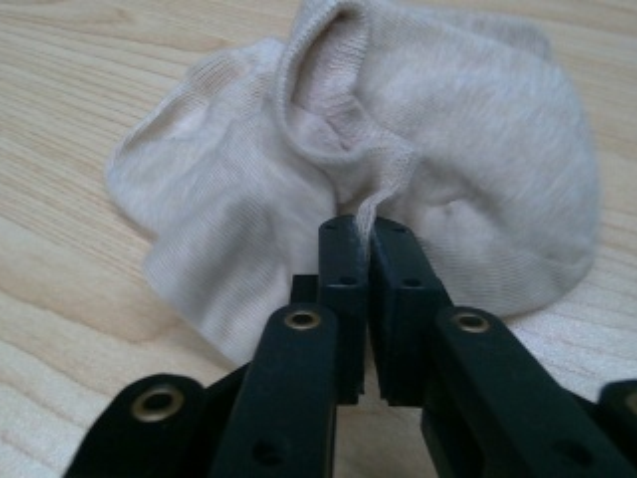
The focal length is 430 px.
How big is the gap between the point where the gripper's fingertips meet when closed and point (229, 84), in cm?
7.9

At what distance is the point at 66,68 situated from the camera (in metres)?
0.170

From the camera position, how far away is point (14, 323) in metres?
0.126

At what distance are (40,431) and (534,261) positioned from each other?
132 millimetres

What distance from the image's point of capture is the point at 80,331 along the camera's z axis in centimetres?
12.3

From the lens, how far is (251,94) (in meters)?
0.140

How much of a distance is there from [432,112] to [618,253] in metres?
0.069

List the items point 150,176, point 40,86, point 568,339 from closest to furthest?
1. point 568,339
2. point 150,176
3. point 40,86

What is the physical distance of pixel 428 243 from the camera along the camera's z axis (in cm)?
9.3

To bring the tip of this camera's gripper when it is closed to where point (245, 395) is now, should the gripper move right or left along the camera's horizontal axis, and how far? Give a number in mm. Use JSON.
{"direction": "left", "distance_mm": 20}

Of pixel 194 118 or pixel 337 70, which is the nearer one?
pixel 337 70

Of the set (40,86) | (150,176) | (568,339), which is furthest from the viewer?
(40,86)

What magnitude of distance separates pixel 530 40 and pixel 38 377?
15.5 centimetres

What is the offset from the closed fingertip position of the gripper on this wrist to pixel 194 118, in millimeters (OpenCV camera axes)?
(-54, -48, 39)

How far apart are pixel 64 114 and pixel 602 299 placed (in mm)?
186

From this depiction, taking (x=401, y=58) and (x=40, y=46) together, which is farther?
(x=40, y=46)

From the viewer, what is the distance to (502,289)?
9.0 centimetres

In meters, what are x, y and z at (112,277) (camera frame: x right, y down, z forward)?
(-0.061, 0.012, 0.129)

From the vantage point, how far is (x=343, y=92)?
3.68 inches

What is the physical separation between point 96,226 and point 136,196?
0.017m

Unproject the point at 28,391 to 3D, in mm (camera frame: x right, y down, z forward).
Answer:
(-78, 41, 117)

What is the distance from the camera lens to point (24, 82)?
169 millimetres

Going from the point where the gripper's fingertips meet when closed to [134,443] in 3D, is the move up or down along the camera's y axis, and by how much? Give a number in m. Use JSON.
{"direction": "down", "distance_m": 0.018}

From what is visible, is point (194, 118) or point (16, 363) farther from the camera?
point (194, 118)

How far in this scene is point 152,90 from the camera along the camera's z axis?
0.161 meters

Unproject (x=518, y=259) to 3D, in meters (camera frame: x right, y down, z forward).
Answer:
(0.046, 0.005, 0.099)

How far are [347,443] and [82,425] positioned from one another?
0.068 meters
